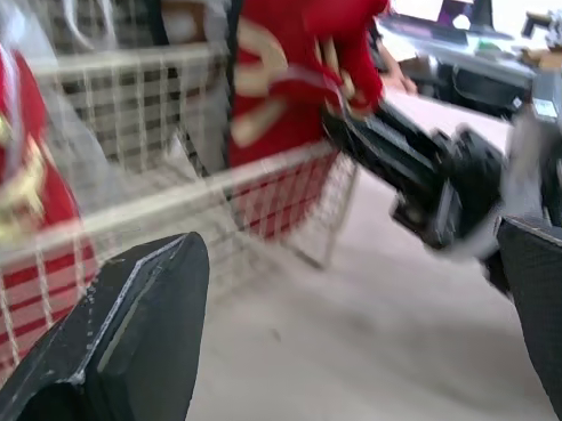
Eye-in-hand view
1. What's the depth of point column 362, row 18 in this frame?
Roughly 22.6 centimetres
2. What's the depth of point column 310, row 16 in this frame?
Roughly 22.6 centimetres
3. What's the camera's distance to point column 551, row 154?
Roughly 20.7 centimetres
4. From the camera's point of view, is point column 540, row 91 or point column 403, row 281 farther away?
Point column 403, row 281
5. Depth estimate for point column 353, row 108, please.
Roughly 24.7 centimetres
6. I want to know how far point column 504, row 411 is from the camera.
Roughly 22.3 centimetres
